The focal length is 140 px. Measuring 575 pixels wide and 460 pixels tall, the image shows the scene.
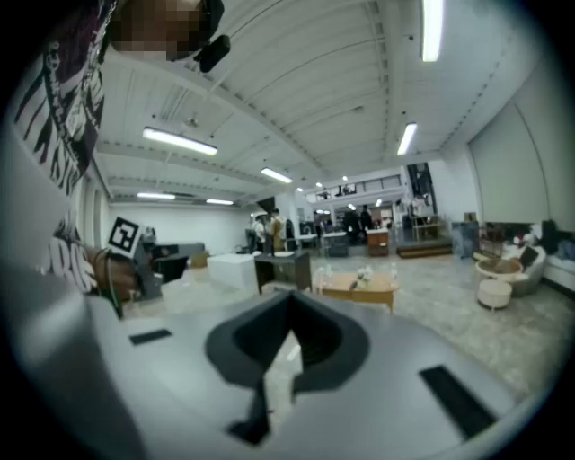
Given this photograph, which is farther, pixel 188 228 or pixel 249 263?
pixel 188 228

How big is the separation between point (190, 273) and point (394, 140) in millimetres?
7178

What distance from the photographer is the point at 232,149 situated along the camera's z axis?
97.23 inches

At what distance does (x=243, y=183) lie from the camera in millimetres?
4520

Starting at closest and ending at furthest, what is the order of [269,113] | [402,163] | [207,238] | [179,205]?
[269,113]
[402,163]
[179,205]
[207,238]

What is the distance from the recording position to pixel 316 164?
3535 millimetres

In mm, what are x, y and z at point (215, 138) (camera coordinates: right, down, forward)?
(-1397, -1590, 2009)

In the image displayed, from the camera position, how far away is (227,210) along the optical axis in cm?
647.7

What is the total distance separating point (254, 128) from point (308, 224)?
379.1 cm

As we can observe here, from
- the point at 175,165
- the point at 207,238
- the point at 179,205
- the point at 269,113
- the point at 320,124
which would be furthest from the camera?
the point at 207,238

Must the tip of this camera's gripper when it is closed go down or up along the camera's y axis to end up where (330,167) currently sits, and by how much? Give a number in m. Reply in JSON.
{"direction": "up", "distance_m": 1.919}

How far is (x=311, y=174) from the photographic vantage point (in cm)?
449.6

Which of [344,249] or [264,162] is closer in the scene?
[264,162]

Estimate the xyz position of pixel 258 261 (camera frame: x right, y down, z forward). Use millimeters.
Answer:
(-560, 602, 2169)

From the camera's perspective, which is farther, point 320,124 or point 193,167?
point 193,167

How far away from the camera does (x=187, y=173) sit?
296.7cm

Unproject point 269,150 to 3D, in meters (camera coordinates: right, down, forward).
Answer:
(-0.487, -1.685, 2.754)

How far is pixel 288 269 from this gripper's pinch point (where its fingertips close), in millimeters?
2263

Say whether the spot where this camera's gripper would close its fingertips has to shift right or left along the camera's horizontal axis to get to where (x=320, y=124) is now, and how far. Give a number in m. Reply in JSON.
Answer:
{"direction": "right", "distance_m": 0.513}

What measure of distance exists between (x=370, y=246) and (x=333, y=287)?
10.014ft

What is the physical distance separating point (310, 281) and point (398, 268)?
2.076m

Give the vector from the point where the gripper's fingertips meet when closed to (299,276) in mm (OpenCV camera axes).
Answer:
(117, 654, 1709)

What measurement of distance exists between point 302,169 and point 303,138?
5.041ft

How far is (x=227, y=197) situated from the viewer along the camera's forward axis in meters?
5.127

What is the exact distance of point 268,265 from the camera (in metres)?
2.360

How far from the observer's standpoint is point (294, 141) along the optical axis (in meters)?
2.507

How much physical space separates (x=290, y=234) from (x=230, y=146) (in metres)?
2.239
